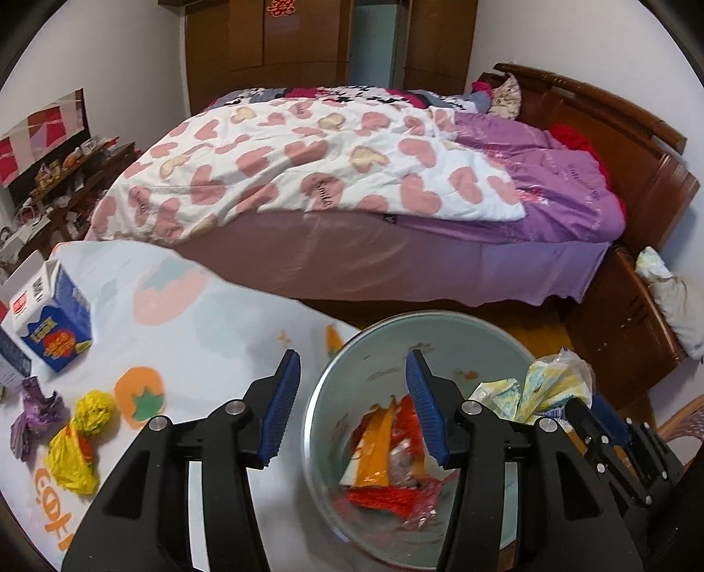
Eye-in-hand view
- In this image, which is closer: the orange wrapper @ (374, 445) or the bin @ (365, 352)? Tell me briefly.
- Depth-wise, of the orange wrapper @ (374, 445) and the bin @ (365, 352), the nearer is the bin.
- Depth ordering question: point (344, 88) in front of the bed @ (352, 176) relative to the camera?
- no
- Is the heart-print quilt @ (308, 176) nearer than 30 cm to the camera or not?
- no
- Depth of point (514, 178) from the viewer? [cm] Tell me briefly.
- The camera is separated from point (514, 178) by 67.2 cm.
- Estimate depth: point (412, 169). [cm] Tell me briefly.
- From the lens, point (412, 169) is about 65.3 cm away.
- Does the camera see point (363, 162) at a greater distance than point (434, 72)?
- no
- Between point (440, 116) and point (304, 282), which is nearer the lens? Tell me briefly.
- Of the two, point (304, 282) and point (440, 116), the one nearest the camera is point (304, 282).
